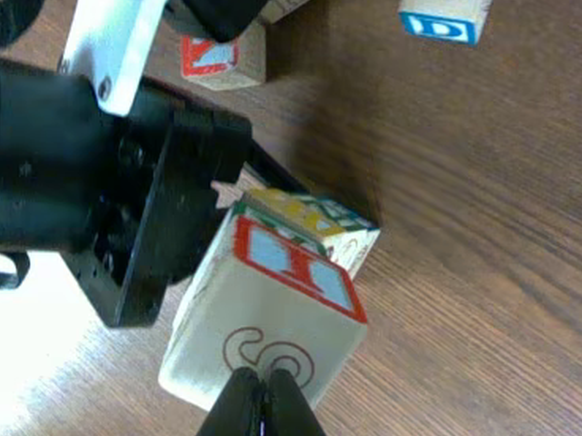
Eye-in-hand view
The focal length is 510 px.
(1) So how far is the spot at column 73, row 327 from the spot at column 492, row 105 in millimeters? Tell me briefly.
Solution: I get 258 millimetres.
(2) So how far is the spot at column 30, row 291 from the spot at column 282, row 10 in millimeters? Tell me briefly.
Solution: I get 229 millimetres.
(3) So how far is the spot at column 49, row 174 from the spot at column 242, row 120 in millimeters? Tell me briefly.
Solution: I get 55 millimetres.
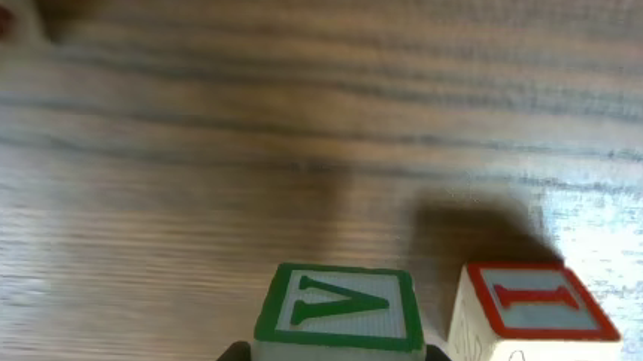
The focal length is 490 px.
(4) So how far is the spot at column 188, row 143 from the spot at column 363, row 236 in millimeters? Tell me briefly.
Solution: I get 50 millimetres.
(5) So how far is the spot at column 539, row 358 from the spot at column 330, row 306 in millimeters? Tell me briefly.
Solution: I get 51 millimetres.
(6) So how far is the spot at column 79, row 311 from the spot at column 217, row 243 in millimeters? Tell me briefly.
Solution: I get 48 millimetres.
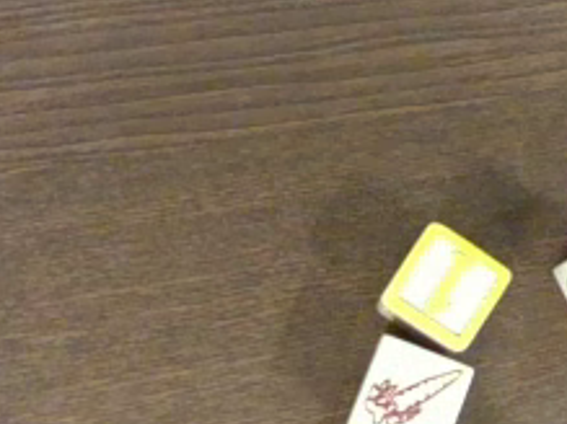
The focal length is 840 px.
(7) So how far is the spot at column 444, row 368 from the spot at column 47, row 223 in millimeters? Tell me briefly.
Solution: I get 138 millimetres.
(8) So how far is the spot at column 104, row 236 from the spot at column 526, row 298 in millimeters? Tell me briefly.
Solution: I get 141 millimetres.
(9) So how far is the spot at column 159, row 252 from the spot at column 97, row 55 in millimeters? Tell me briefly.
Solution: I get 70 millimetres.
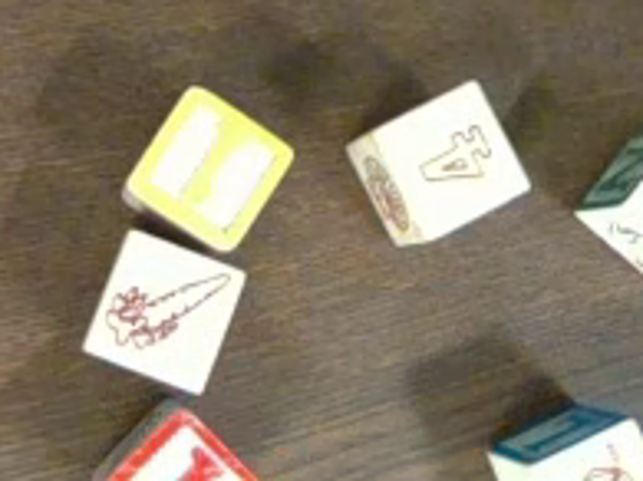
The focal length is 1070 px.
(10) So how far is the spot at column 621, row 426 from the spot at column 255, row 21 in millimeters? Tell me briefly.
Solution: I get 139 millimetres.
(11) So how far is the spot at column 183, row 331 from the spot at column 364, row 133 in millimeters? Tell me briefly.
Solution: I get 80 millimetres.
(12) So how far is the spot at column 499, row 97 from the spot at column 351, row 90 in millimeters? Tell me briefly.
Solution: I get 42 millimetres.
